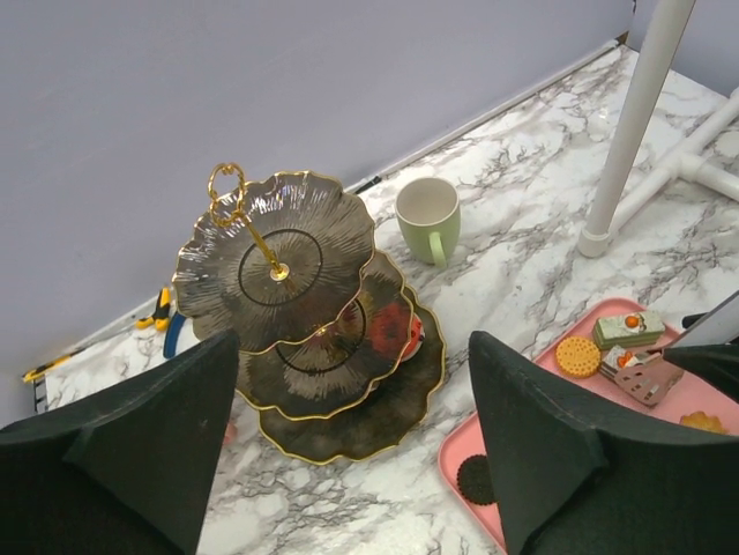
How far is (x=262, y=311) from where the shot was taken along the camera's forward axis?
0.37m

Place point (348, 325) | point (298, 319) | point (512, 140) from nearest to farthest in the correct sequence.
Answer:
point (298, 319)
point (348, 325)
point (512, 140)

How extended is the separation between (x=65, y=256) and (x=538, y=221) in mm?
652

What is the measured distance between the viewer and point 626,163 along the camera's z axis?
0.45 m

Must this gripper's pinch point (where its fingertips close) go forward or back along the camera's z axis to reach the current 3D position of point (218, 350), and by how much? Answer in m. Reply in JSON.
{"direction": "back", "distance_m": 0.020}

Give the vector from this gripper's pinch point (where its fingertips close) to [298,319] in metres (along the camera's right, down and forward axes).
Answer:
(-0.051, 0.009, 0.199)

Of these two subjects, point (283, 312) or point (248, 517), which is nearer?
point (283, 312)

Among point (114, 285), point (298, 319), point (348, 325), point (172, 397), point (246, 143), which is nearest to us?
point (172, 397)

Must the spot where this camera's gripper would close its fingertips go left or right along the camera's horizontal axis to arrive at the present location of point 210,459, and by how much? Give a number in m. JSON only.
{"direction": "left", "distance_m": 0.037}

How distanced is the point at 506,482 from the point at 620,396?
1.504 feet

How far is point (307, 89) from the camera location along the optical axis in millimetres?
609

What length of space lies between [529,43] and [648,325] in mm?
502

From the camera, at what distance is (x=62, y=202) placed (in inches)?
21.87

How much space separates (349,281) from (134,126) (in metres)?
0.38

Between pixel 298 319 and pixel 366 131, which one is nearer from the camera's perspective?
pixel 298 319

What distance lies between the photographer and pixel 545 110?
0.75 meters

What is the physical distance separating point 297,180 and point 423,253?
0.818 ft

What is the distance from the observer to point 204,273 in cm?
38.7

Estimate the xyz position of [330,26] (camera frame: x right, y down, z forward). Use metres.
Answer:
(-0.053, -0.323, 0.564)

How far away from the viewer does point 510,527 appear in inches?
4.10

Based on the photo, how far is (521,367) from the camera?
10.8cm

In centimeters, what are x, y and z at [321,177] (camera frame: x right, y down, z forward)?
(-4.6, -9.3, 40.1)

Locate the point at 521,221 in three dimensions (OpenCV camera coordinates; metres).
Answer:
(0.211, -0.088, 0.644)

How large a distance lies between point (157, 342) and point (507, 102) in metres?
0.69

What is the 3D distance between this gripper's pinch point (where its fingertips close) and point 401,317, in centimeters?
30.0

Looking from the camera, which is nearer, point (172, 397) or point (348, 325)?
point (172, 397)

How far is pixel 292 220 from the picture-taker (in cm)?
40.2
